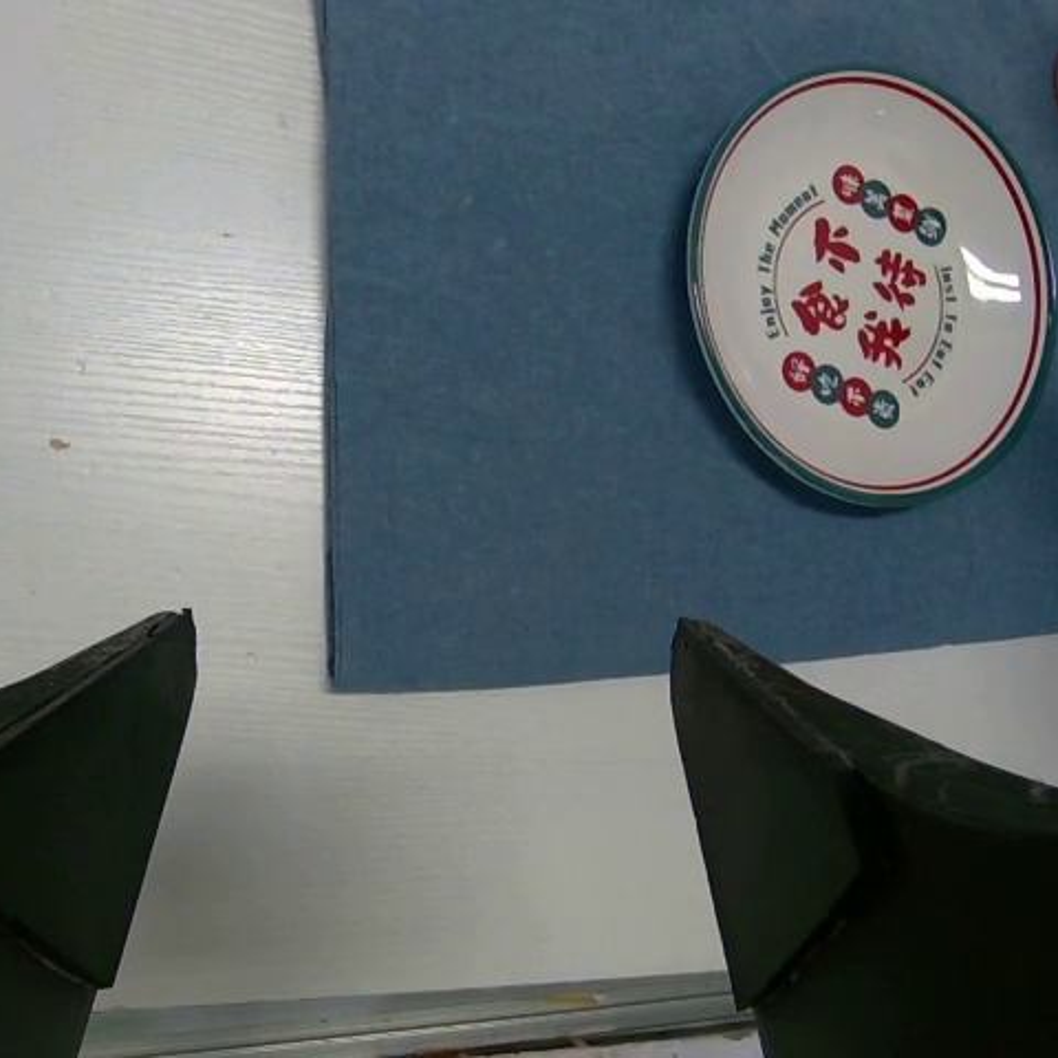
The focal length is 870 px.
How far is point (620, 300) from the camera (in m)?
0.37
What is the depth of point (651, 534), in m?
0.37
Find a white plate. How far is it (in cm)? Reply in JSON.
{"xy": [869, 274], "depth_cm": 40.5}
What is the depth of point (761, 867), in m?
0.10
